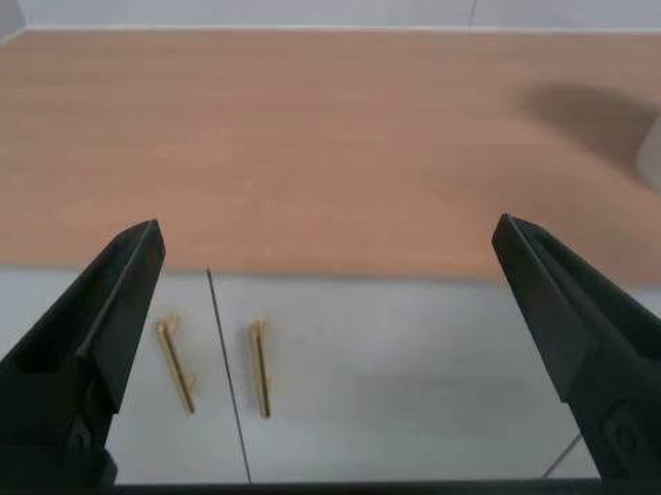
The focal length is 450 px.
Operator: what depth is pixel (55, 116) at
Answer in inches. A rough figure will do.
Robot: 20 inches.
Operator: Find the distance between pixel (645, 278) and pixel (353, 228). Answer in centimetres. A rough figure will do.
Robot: 21 centimetres.
